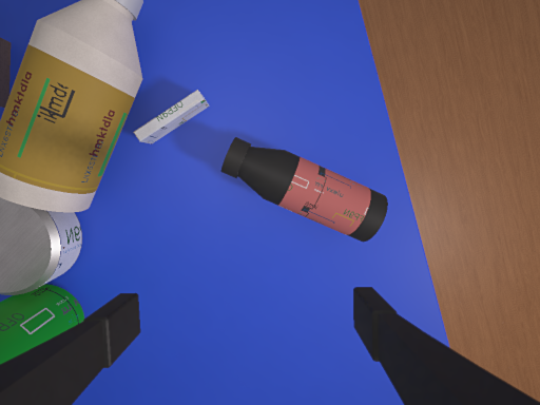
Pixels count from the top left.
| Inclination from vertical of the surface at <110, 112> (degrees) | 20° |
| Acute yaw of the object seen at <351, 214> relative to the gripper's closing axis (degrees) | 26° |
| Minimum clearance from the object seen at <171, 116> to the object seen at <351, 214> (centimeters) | 3.6 centimetres |
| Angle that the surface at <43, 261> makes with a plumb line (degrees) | 89° |
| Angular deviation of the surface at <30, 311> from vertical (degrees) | 0° |
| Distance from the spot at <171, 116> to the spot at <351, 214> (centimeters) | 15.6 centimetres |
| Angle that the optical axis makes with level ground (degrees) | 82° |
